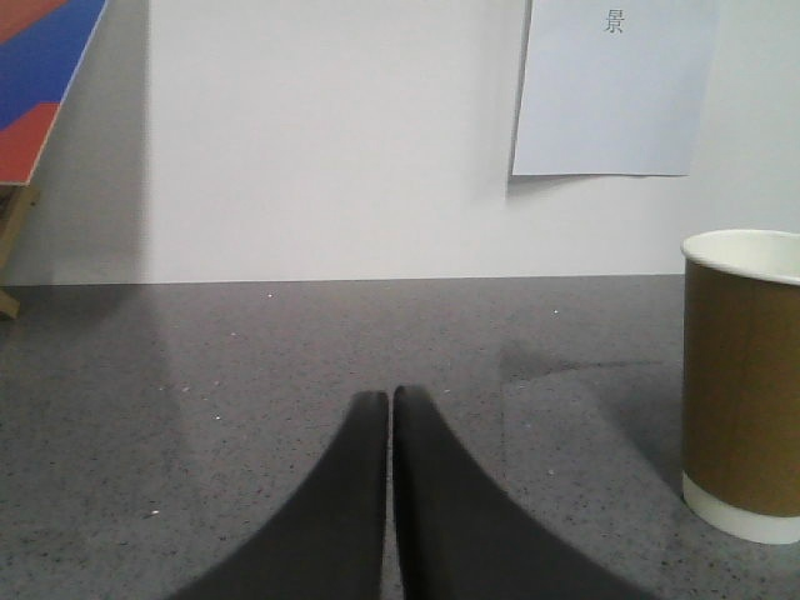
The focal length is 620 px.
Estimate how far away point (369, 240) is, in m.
0.690
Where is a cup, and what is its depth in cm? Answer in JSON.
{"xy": [743, 380], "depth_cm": 27.2}
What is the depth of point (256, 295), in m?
0.642
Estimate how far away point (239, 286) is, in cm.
67.2
